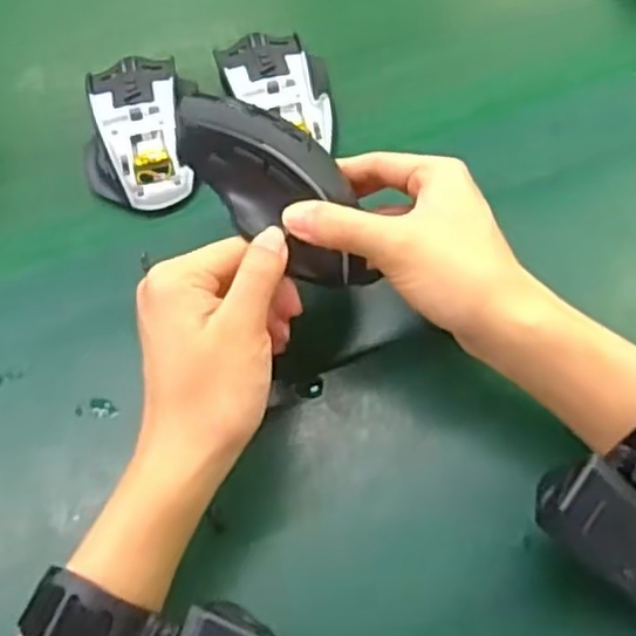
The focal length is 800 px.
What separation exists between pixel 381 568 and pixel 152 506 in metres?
0.113

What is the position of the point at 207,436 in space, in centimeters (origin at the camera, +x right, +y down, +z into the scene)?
(-4.5, 4.6, 33.1)

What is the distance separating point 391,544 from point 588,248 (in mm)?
191

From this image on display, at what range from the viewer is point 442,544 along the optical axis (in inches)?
15.03

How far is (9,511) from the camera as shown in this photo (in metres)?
0.404

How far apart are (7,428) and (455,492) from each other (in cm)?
22.6

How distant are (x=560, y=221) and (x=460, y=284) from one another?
127 mm

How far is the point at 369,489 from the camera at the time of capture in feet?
1.301

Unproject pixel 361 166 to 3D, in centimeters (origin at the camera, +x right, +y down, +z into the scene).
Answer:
(2.2, -7.9, 40.7)

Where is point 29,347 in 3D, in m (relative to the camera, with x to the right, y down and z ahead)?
(-0.156, 0.014, 0.432)

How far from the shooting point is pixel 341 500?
395mm

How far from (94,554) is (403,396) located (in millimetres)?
166

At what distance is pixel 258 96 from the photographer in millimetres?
468

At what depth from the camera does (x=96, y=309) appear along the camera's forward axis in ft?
1.445

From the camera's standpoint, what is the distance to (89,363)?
42.9cm

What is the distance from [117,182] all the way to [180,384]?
182 millimetres

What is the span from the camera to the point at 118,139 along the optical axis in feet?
1.516

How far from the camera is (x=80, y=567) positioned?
323 mm
